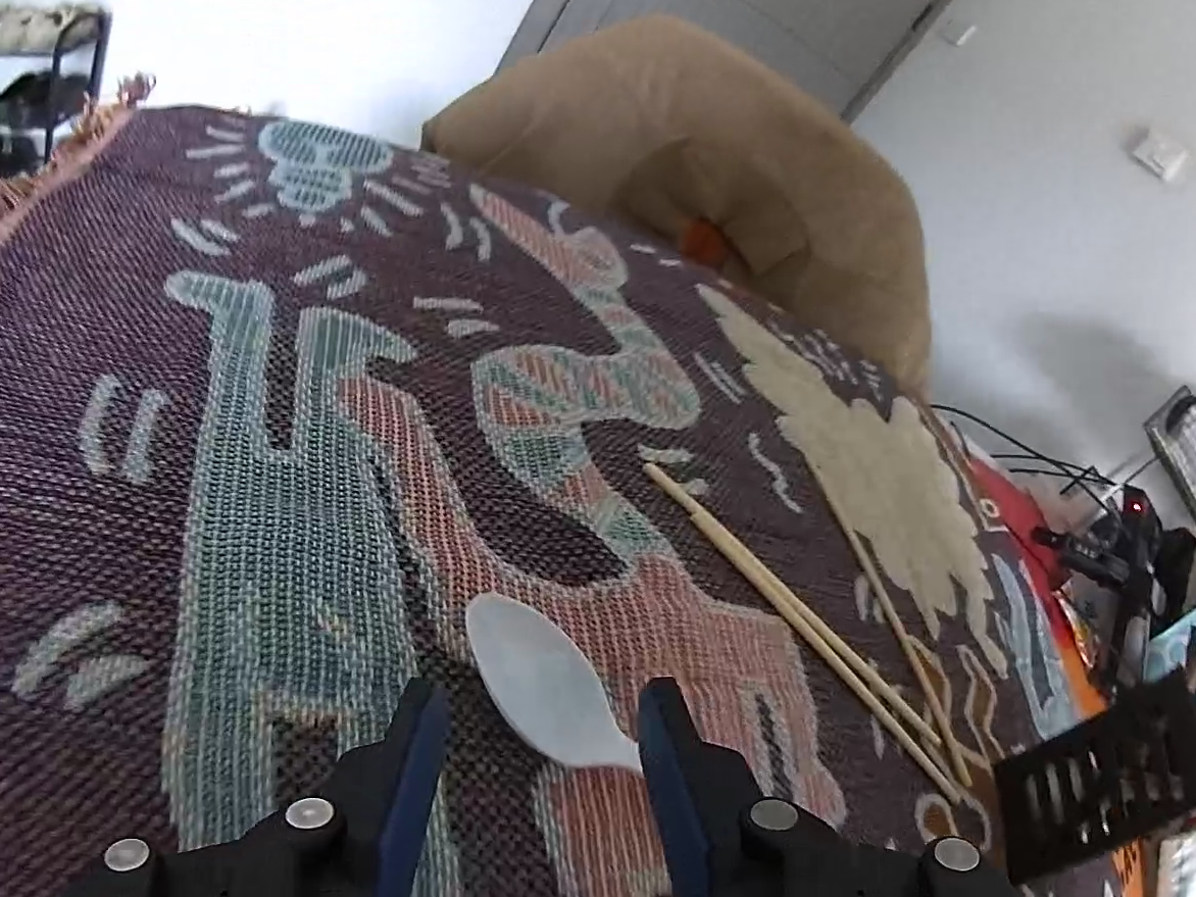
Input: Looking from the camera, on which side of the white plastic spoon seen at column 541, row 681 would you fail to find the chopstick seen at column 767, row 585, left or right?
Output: left
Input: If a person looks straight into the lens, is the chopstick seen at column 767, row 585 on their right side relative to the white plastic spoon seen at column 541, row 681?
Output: no
